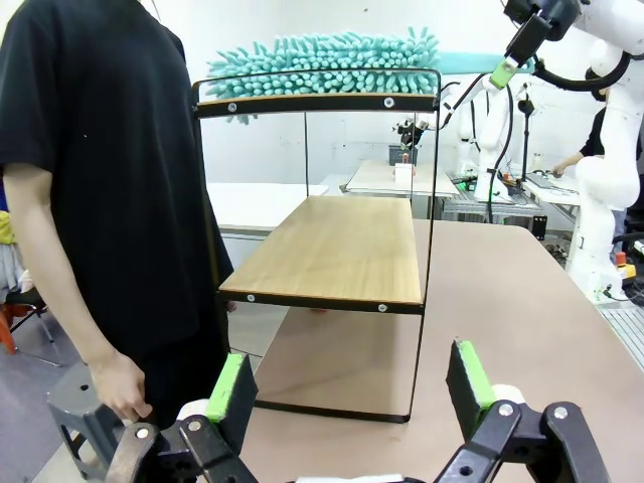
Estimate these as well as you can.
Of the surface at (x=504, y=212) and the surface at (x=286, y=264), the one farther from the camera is the surface at (x=504, y=212).
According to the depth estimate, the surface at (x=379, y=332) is 55 cm from the camera.
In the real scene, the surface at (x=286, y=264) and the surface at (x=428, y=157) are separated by 253 cm, point to point.
